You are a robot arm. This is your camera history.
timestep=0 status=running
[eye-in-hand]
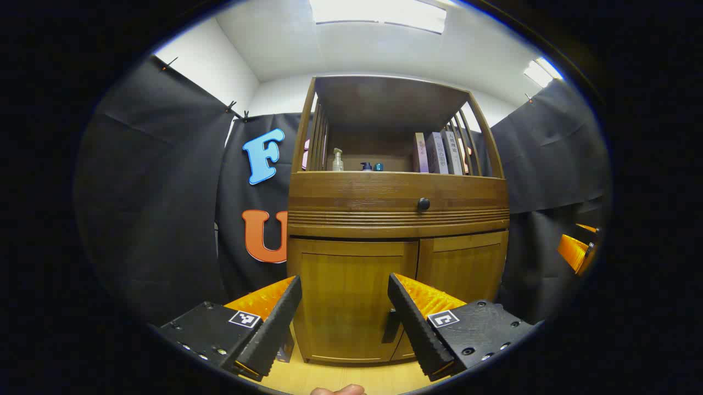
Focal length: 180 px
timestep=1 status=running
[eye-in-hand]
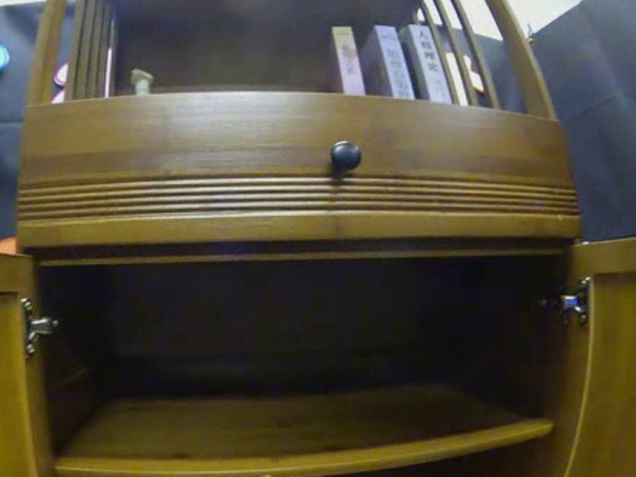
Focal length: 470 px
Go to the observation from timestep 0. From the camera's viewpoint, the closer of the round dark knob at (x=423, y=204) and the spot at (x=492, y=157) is the round dark knob at (x=423, y=204).
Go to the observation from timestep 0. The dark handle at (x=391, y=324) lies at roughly 295 mm from the camera.
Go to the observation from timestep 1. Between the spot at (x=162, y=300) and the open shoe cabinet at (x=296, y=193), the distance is 358 mm.
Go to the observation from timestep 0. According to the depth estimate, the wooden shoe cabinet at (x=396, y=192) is 331 mm from the camera.
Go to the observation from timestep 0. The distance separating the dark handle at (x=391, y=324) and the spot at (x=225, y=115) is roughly 1264 mm.
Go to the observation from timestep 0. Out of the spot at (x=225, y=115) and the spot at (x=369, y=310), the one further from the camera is the spot at (x=225, y=115).
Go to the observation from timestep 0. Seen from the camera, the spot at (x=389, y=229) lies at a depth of 317 mm.
